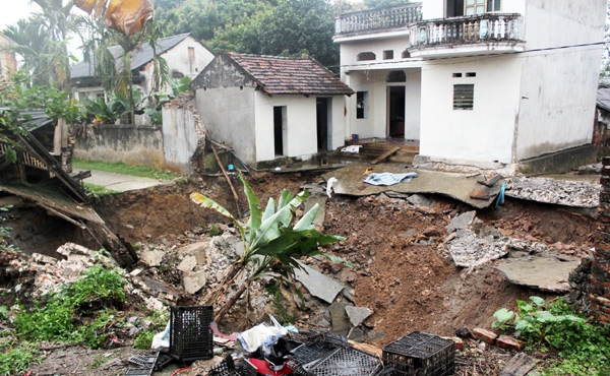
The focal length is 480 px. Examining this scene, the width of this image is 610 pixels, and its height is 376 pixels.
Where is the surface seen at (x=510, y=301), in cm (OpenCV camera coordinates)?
(360, 198, 840)

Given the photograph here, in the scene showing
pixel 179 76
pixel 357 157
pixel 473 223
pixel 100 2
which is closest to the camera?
pixel 473 223

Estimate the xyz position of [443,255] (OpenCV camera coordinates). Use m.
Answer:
(3.19, 1.55, 11.03)

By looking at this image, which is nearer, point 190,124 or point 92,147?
point 190,124

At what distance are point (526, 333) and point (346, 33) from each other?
1568 cm

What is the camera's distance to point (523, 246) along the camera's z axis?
411 inches

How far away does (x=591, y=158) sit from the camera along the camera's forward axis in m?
17.9

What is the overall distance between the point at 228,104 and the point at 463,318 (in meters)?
11.5

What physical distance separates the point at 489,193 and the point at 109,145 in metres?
13.8

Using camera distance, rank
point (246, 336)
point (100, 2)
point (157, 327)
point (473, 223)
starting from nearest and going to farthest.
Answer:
point (246, 336) < point (157, 327) < point (473, 223) < point (100, 2)

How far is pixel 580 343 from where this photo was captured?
5.70 meters

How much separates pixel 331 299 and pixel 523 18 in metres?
9.58

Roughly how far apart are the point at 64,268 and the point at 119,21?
31.4 feet

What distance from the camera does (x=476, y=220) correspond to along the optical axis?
470 inches

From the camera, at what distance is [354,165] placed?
56.5 feet

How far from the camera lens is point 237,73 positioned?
16766mm

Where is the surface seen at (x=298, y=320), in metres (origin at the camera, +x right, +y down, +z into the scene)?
(-0.15, 2.93, 10.60)

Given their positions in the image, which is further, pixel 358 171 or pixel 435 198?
pixel 358 171

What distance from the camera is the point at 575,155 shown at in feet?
55.8

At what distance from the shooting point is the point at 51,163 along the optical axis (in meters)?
10.9

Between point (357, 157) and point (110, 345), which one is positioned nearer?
point (110, 345)

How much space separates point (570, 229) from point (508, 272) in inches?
137

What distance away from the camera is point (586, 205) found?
36.6 feet
